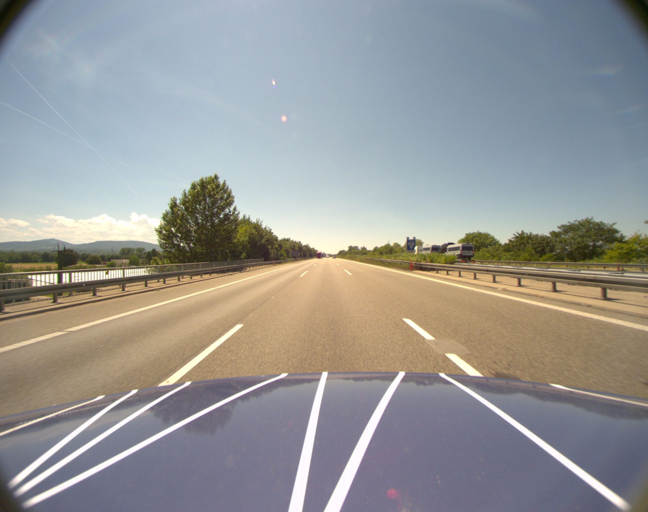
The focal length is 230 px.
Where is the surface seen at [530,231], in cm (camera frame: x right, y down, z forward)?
(3617, -469, 4014)

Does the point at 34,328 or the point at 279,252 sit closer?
the point at 34,328

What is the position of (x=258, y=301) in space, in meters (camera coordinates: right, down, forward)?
(-2.51, 1.61, 8.58)

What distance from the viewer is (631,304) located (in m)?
5.93

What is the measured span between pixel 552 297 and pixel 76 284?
1773 centimetres

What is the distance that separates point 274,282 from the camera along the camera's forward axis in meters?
14.8

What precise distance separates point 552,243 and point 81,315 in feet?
157

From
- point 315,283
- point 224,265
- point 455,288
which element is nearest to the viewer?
point 455,288

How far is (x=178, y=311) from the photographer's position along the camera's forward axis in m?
7.24

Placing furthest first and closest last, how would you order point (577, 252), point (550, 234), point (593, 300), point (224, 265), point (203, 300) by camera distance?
point (550, 234), point (577, 252), point (224, 265), point (203, 300), point (593, 300)

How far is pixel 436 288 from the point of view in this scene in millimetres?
10186

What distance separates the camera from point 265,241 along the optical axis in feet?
145

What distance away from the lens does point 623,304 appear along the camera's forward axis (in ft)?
19.6

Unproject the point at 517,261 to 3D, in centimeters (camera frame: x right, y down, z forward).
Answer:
(3078, 50, 3640)

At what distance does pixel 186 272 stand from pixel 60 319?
10466 mm

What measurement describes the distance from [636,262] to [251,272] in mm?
38800

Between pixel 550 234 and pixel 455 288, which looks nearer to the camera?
pixel 455 288

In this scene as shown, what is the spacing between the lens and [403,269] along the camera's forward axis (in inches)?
822

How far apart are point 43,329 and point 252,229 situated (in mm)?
33345

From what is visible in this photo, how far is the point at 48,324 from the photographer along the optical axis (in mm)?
6168

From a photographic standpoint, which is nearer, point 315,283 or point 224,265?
point 315,283

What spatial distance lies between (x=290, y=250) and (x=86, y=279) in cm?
6637

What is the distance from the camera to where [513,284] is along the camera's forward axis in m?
9.95
